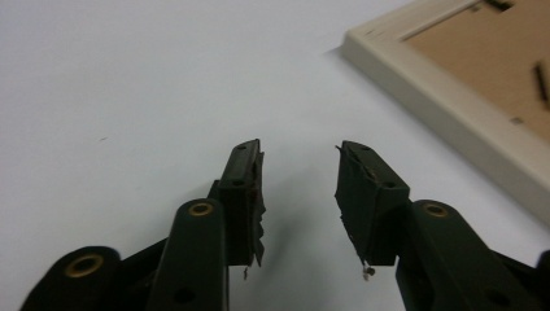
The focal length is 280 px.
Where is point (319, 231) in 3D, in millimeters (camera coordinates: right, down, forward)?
(21, 35, 129)

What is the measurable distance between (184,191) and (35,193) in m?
0.071

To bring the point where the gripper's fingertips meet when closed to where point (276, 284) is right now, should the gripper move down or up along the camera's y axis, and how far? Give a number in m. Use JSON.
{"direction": "down", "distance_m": 0.046}

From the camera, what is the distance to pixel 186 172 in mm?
143

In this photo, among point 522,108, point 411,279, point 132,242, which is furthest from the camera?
point 522,108

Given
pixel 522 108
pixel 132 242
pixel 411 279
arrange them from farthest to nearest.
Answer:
pixel 522 108 > pixel 132 242 > pixel 411 279

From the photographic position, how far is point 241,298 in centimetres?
11.4

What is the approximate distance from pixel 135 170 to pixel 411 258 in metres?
0.130

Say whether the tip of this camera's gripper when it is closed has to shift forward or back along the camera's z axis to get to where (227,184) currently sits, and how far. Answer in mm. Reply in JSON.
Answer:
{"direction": "back", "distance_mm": 38}

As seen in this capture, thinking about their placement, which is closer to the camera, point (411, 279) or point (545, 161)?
point (411, 279)

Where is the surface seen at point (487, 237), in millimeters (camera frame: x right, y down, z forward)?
(99, 38, 130)

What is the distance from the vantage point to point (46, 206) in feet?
0.430

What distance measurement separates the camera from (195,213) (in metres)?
0.067

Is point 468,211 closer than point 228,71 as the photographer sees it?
Yes

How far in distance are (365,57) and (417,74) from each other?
34 millimetres

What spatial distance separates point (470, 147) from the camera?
149 millimetres

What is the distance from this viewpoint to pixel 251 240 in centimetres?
7.8

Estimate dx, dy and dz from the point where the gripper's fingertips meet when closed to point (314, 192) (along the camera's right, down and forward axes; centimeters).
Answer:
(1.0, 1.1, 2.6)

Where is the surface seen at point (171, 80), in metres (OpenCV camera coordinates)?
(-0.065, -0.047, 0.178)

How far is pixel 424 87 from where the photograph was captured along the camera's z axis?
0.523ft

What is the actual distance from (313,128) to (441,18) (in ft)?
0.446

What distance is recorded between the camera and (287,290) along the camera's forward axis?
0.381ft

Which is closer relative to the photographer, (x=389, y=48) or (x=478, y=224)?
(x=478, y=224)

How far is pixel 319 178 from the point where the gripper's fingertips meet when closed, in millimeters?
34

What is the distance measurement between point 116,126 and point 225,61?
0.079m

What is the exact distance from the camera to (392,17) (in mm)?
195

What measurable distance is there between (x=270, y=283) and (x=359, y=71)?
141mm
